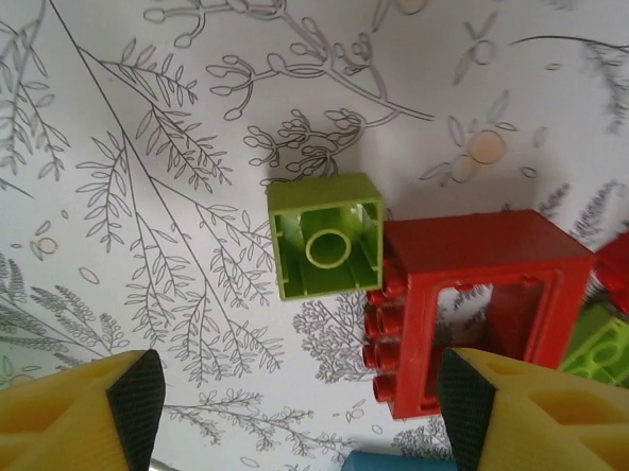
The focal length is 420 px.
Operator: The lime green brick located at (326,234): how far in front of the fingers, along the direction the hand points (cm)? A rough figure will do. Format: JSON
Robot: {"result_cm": 4}
